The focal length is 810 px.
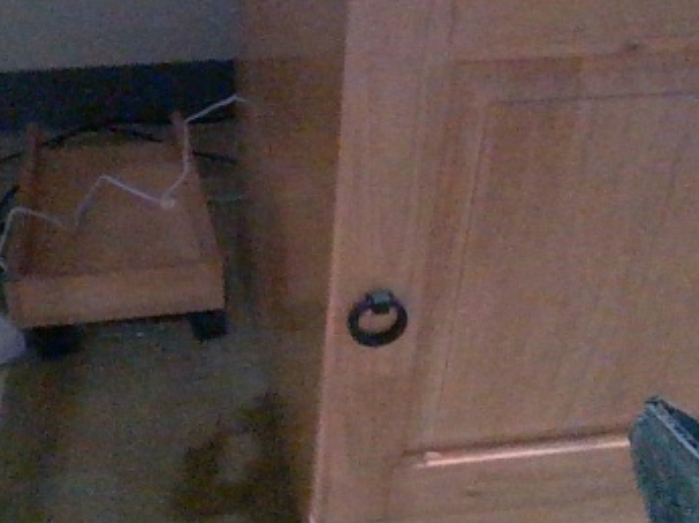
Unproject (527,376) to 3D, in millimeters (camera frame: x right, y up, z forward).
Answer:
(127, -83, 611)

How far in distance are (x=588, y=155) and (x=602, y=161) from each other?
0.01m

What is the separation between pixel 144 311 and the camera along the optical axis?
965 millimetres

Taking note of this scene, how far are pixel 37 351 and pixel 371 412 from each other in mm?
545

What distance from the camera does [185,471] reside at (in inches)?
32.09

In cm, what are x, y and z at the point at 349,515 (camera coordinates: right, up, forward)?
(-0.1, -19.6, 63.0)

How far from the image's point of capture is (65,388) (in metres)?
0.91

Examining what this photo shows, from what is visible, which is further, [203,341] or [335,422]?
[203,341]

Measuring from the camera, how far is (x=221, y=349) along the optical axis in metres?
1.00

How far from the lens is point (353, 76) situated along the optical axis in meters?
0.46

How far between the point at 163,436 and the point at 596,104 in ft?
1.87

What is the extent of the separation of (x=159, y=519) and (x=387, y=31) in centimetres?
52.9

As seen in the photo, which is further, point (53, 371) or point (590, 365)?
point (53, 371)

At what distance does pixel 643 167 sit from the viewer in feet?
1.77

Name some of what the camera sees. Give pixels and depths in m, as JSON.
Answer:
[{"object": "cabinet door", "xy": [576, 262], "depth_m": 0.567}]

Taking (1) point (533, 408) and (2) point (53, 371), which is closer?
(1) point (533, 408)

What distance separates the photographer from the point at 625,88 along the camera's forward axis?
50.2 centimetres

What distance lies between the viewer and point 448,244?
53.3 centimetres
